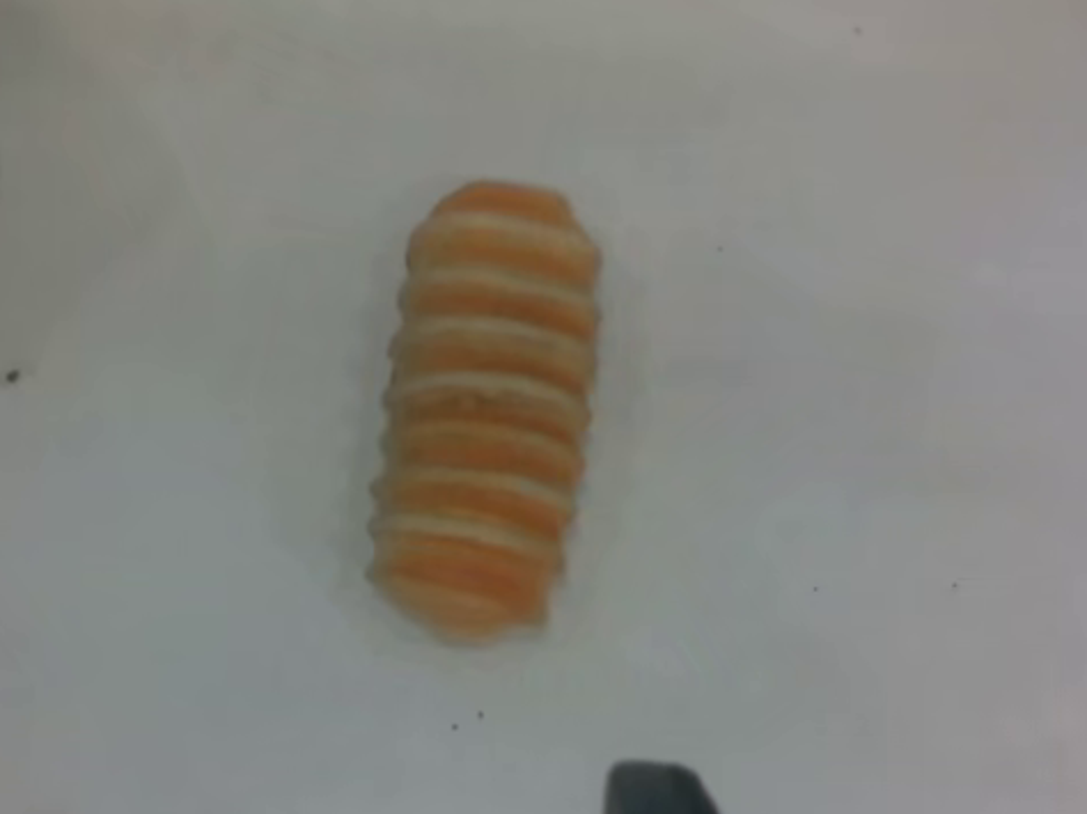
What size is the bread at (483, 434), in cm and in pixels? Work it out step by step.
True span ≈ 14.7 cm
Edges: (460, 636), (513, 185)
Span in pixels = √((513 − 460)² + (636 − 185)²) = 454 px
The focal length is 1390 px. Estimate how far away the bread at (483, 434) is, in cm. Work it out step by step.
Depth = focal length × true span ÷ span in pixels = 1390 × 14.7 ÷ 454 = 45.0 cm
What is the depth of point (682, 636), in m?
0.43
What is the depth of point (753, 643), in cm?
42.7
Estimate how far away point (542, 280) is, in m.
0.43
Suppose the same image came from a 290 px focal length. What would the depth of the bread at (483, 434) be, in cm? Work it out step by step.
Depth = focal length × true span ÷ span in pixels = 290 × 14.7 ÷ 454 = 9.4 cm
